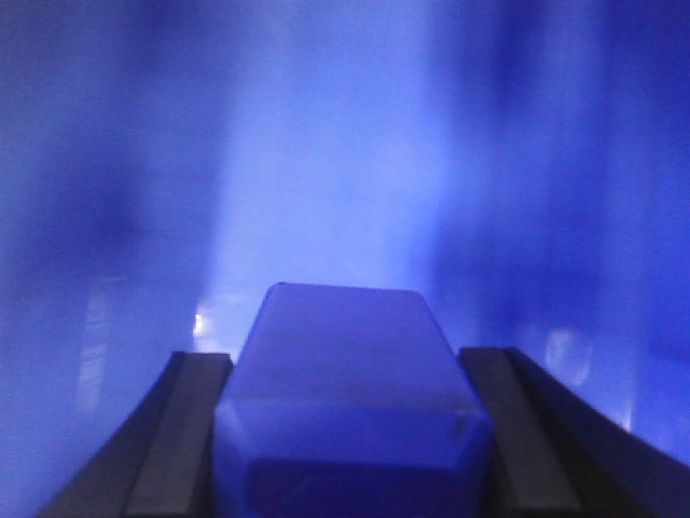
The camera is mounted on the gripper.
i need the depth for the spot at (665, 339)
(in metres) 0.304
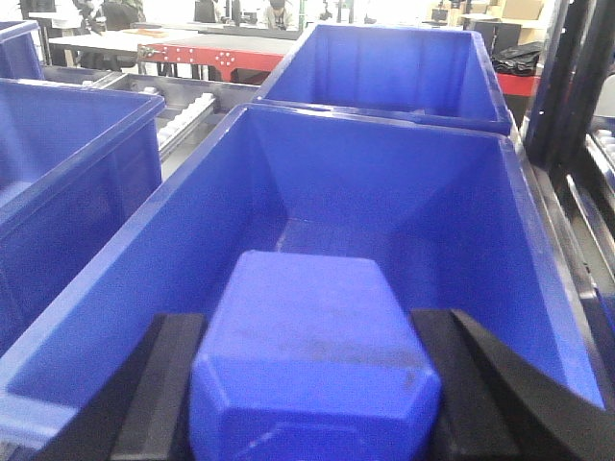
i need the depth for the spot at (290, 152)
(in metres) 0.654
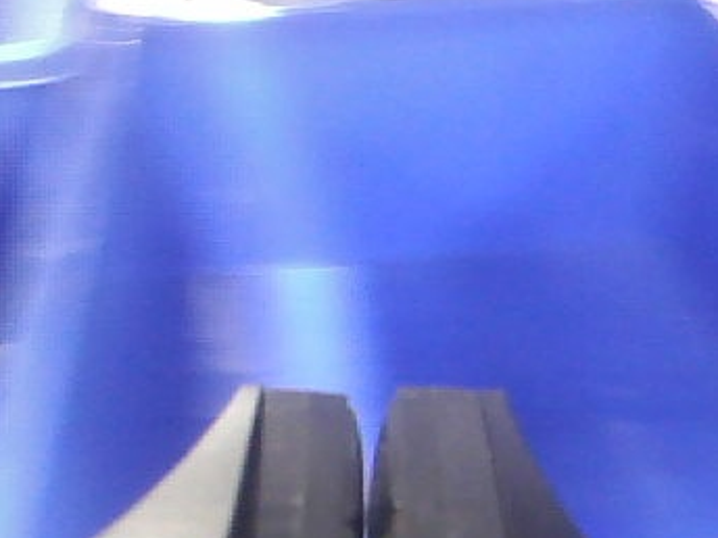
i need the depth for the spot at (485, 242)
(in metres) 0.633
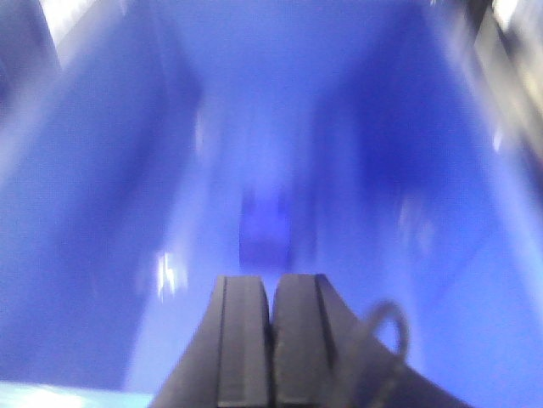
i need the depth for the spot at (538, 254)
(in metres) 0.245
